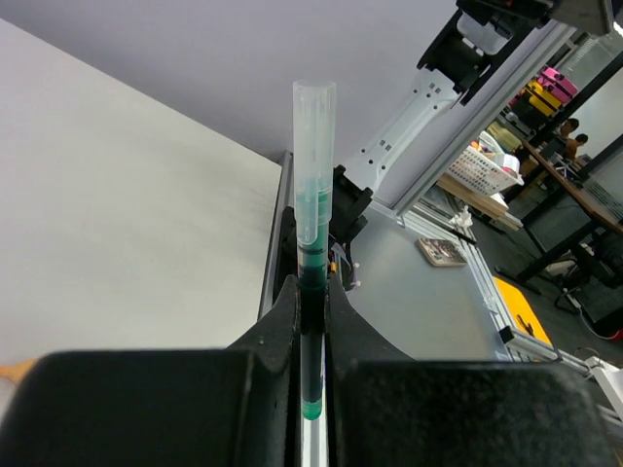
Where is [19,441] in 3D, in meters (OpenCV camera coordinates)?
(-0.024, 0.017, 0.031)

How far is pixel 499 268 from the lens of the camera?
339.9cm

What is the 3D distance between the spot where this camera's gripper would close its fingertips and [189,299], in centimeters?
32.1

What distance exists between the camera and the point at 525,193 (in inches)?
174.55

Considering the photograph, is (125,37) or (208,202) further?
(125,37)

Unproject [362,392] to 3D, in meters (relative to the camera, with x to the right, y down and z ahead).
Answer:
(0.005, 0.018, 0.044)

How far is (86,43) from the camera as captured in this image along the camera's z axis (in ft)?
2.213

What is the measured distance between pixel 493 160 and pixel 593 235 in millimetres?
3395

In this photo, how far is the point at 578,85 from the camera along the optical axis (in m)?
4.595

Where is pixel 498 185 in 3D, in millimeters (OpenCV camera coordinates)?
(504, -139, 1056)

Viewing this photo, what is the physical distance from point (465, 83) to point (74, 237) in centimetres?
50.4

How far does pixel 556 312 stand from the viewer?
3366 mm

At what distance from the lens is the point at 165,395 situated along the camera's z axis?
3.3cm

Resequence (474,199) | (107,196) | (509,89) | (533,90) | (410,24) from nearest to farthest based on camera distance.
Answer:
(107,196)
(410,24)
(509,89)
(474,199)
(533,90)

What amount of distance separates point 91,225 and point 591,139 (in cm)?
540.2

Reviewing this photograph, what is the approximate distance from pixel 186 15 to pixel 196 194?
1.091 feet

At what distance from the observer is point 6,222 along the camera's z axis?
0.375m

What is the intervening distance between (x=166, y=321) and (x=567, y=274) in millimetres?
4413

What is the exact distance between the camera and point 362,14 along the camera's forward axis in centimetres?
64.9

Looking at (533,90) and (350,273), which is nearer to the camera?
(350,273)

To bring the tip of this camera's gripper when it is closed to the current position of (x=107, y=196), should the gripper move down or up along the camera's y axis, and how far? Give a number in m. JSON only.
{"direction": "up", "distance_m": 0.067}

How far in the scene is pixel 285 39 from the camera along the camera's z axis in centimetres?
67.4

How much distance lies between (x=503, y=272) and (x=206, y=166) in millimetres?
3307

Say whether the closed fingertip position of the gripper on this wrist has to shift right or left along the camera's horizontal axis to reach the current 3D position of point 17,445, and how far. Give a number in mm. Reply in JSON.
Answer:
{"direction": "left", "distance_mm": 23}

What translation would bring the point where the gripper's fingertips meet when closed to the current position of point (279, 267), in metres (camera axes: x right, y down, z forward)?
(-0.051, 0.026, 0.389)

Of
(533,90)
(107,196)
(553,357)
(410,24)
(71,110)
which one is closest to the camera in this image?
(107,196)

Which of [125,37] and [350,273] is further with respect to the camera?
[125,37]
